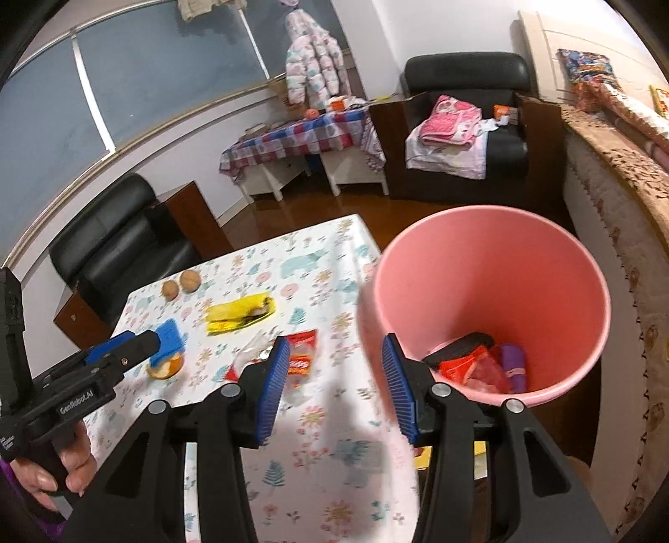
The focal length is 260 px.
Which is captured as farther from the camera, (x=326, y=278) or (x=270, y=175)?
(x=270, y=175)

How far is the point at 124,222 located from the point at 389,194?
1531mm

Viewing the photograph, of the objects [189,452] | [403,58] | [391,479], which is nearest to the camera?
[391,479]

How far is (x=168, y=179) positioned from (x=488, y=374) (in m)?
1.971

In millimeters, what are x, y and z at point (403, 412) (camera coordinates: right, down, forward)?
(23, 46, 75)

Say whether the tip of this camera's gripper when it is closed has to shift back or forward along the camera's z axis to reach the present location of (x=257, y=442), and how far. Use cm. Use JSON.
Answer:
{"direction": "back", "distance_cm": 7.0}

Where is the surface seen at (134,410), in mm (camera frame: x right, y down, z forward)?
(-264, 177, 224)

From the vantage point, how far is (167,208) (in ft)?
2.937

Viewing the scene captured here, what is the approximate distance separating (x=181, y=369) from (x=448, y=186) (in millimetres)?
1233

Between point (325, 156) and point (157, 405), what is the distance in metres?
1.546

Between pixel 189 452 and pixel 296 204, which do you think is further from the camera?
pixel 296 204

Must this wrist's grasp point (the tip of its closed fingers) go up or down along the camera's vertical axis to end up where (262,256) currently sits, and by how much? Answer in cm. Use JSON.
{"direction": "up", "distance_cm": 6.5}

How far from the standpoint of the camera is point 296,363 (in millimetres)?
188

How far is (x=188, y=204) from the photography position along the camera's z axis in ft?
3.173

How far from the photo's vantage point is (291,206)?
1736 millimetres

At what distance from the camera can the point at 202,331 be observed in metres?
0.301

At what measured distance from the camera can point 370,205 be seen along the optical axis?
1.403m

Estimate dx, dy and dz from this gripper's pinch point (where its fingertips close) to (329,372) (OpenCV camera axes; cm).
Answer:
(-0.6, 4.5, 7.7)

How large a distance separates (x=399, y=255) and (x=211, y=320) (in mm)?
229

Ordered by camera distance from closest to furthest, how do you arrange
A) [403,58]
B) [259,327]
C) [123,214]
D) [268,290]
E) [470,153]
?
1. [259,327]
2. [268,290]
3. [470,153]
4. [123,214]
5. [403,58]

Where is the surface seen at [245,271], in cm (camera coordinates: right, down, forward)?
(-13.4, -0.6, 36.7)

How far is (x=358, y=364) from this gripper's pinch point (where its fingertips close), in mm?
80

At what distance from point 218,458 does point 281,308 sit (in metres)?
0.243

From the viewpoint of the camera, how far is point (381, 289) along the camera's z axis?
0.215m

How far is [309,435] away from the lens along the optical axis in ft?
0.557

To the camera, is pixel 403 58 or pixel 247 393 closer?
pixel 247 393

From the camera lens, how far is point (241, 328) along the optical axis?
283 millimetres
